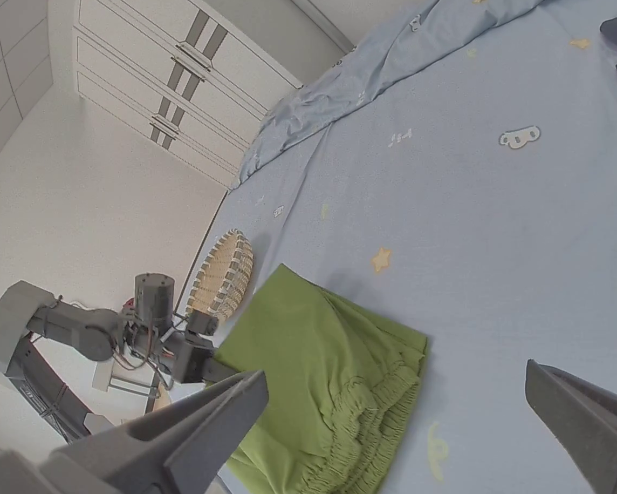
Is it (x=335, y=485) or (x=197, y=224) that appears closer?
(x=335, y=485)

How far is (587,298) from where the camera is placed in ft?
0.476

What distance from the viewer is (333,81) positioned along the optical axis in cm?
82.1

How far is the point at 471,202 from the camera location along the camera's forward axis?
0.281 meters

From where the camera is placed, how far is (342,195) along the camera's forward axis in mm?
529

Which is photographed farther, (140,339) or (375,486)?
(140,339)

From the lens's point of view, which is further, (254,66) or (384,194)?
(254,66)

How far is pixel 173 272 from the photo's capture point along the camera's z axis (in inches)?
121.60

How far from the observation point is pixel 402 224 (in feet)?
1.185

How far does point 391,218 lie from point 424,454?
0.295 m

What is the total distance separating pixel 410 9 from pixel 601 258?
2.710 feet

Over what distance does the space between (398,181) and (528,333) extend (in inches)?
11.60

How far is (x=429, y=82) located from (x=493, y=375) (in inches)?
21.11

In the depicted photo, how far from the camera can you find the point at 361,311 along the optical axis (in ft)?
1.031

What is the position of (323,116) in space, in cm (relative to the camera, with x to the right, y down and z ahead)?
(3.3, -39.1, 80.2)

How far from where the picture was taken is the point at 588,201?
167 millimetres

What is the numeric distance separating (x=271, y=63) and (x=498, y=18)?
118.3cm

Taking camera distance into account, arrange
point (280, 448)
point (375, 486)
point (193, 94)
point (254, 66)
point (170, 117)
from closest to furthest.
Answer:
point (375, 486) → point (280, 448) → point (254, 66) → point (193, 94) → point (170, 117)

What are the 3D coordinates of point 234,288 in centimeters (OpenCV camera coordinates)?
(-16.6, 9.1, 64.0)

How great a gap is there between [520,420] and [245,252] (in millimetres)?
625

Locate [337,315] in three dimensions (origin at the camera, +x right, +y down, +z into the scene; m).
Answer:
(0.030, 0.073, 0.298)

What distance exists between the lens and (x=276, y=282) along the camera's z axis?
375 mm

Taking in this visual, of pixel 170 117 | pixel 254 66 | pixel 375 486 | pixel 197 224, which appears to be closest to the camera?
pixel 375 486
